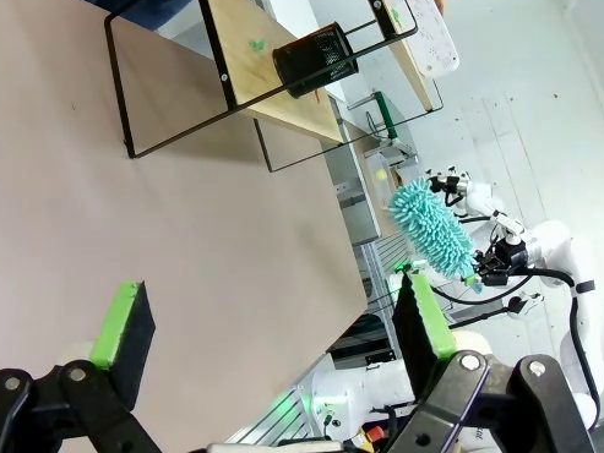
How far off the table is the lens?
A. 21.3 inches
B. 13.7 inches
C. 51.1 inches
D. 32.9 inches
B.
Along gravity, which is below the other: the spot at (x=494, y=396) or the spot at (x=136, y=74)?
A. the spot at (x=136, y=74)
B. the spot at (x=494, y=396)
A.
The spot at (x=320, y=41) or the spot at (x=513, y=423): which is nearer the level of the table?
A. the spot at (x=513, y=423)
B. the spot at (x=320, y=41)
B.
